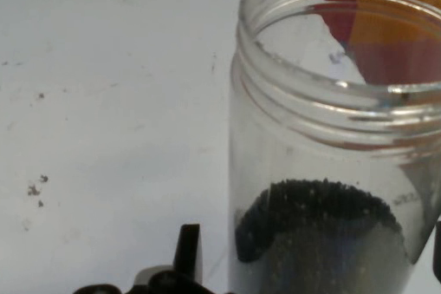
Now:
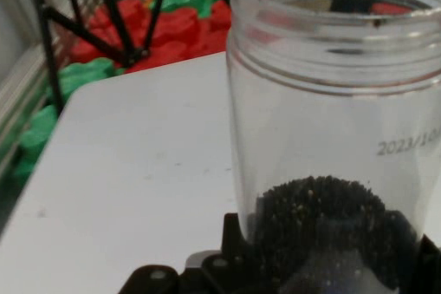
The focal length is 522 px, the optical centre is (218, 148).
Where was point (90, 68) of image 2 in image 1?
out of view
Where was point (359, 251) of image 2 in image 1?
moved
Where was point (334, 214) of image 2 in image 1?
moved
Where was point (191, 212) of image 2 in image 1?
out of view
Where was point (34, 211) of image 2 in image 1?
out of view
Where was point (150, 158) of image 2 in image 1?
out of view
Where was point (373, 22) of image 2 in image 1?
moved
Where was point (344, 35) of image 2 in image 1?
moved
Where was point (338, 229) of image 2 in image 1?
moved
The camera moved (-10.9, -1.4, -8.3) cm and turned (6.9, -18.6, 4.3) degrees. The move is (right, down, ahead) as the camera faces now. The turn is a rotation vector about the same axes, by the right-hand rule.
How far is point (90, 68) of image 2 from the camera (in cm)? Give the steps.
Match in image 1: out of view, so can't triangulate
Depth by eye: about 99.8 cm
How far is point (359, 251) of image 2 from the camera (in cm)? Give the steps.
Match in image 1: it moved, so can't triangulate
Depth by eye: about 13.6 cm
